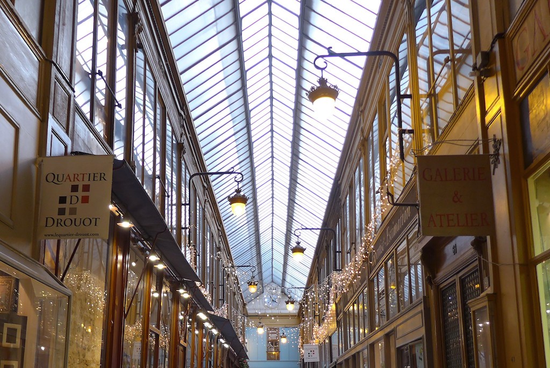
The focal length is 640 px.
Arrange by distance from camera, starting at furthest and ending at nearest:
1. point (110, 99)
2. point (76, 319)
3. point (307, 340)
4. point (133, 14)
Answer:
point (307, 340) → point (133, 14) → point (110, 99) → point (76, 319)

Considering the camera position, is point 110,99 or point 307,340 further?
point 307,340

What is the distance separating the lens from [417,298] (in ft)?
29.9

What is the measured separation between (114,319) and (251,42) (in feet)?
26.9

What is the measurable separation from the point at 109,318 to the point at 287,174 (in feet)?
51.6

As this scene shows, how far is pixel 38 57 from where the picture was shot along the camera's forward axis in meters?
5.47

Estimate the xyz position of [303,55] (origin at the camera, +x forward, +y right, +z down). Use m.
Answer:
(14.23, 0.63, -2.87)

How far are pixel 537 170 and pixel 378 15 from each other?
6806mm

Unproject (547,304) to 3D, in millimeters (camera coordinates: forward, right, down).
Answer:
(4547, 1947, 863)

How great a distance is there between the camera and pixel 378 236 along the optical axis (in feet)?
40.0

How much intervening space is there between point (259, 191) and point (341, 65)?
471 inches

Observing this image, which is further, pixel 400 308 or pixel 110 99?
pixel 400 308

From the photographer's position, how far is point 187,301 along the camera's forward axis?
581 inches

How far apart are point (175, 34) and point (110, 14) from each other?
395cm

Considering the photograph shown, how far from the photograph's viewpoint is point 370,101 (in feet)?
42.9

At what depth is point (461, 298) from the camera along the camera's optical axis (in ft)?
23.2

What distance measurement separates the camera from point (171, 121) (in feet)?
42.6

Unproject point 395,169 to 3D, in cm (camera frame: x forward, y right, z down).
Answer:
(1026, 195, -23)

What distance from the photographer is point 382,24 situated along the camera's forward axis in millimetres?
10945

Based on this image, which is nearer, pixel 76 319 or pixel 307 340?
pixel 76 319

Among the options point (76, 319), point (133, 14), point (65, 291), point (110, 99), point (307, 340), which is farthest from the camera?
point (307, 340)

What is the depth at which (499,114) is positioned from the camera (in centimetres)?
530

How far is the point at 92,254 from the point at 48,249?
1.43 m
